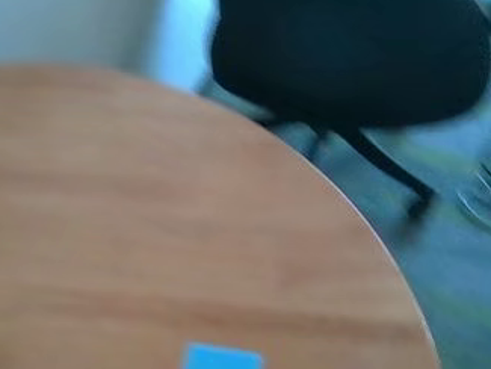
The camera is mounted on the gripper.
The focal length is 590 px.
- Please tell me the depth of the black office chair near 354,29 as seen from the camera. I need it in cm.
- 118.6 cm
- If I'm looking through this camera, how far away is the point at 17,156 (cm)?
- 43.3 cm
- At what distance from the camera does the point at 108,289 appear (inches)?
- 14.0 in
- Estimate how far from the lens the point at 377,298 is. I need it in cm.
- 36.6 cm
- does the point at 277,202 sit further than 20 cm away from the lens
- yes
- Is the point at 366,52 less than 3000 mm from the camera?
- yes
